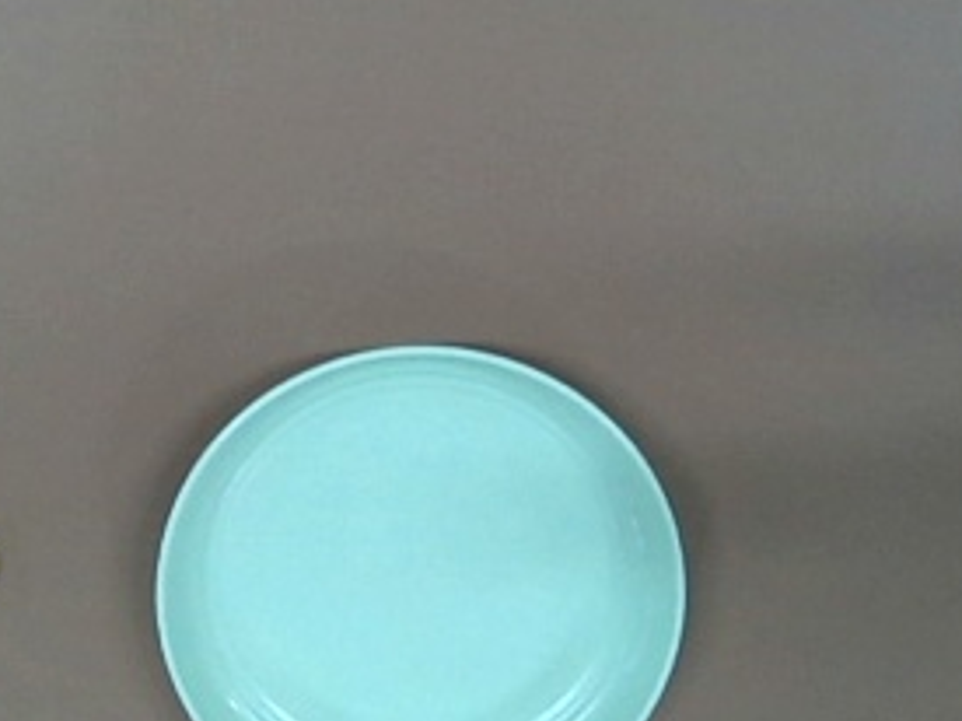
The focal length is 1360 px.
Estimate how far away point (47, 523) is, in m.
0.53
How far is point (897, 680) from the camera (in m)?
0.54
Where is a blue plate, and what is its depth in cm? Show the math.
Pixel: (425, 558)
Endpoints: (159, 593), (683, 593)
Apparent size = 683 - 159 = 524 px
Physical size ~ 19.7 cm
Distance from the camera = focal length * physical size / apparent size = 1360 * 19.7 / 524 = 51.1 cm
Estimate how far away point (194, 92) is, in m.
0.49
